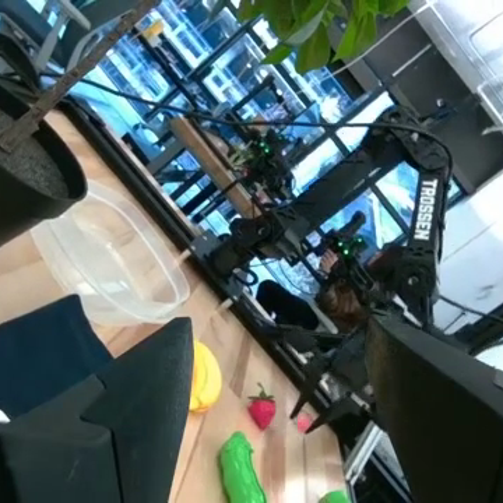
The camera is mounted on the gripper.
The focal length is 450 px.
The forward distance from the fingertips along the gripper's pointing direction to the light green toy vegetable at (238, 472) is 22 cm.
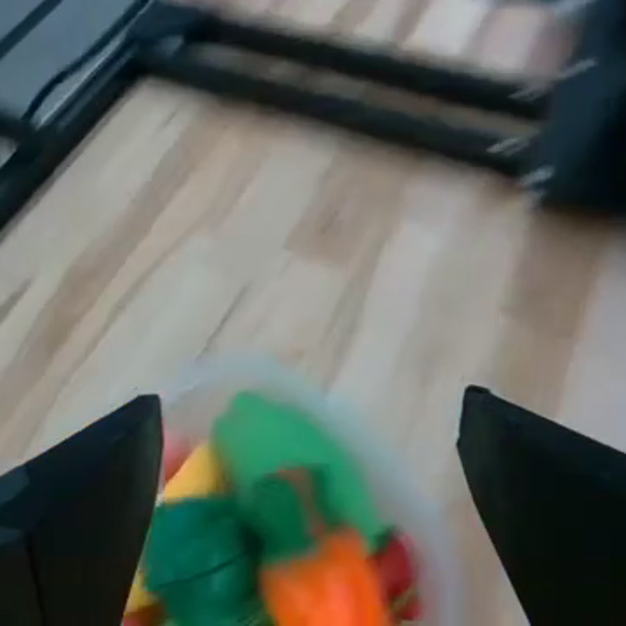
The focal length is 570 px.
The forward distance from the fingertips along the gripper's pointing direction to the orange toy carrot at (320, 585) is 5 cm.
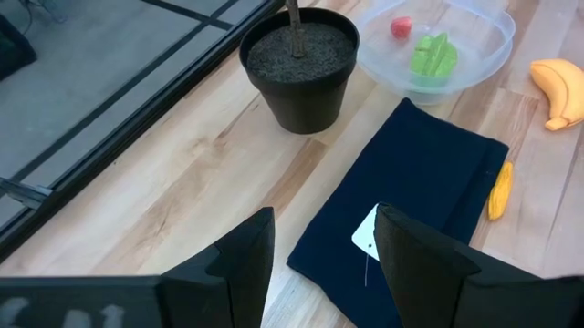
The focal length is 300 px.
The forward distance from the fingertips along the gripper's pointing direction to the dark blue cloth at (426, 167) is 19 cm.
